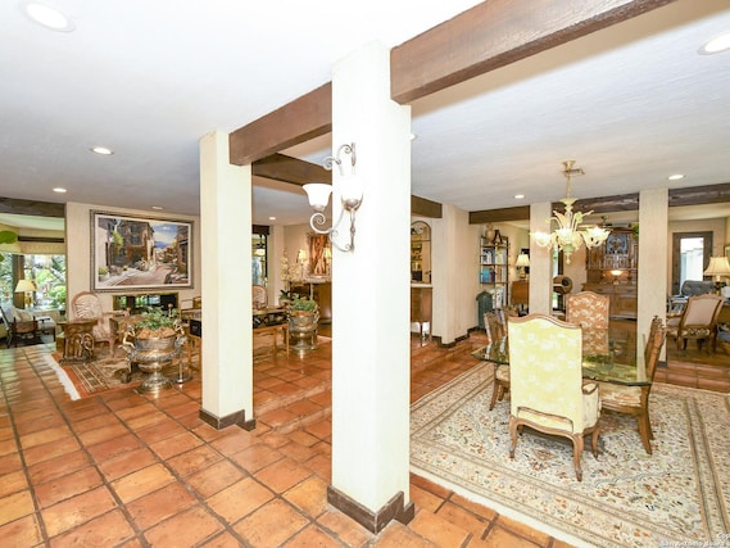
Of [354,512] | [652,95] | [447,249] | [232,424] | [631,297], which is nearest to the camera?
[354,512]

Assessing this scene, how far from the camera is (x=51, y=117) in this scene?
224cm

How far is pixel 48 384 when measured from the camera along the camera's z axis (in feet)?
11.3

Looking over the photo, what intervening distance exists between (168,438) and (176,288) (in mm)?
5032

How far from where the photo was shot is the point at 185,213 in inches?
257

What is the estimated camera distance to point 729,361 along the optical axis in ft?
15.2

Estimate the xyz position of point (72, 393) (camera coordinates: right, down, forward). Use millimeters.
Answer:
(-2911, 1185, 3197)

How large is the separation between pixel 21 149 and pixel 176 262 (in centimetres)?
396

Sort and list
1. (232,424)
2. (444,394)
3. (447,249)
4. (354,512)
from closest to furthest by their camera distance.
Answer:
(354,512) < (232,424) < (444,394) < (447,249)

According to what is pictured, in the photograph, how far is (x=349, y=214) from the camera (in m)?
1.58

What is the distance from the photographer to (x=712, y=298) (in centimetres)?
463

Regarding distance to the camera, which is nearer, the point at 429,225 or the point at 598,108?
the point at 598,108

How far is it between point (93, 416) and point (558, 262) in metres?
10.5

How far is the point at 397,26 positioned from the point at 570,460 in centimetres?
299

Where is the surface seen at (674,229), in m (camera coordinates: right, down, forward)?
(7.64, -1.11, 8.17)

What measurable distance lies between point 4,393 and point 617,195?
7.80 metres

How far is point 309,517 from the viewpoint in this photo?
166 cm

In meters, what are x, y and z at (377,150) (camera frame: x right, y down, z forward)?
(0.06, -0.57, 1.50)

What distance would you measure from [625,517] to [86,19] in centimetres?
363

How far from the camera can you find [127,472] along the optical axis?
1989 millimetres

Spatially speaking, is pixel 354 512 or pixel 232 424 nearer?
pixel 354 512

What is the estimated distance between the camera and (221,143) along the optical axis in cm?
246
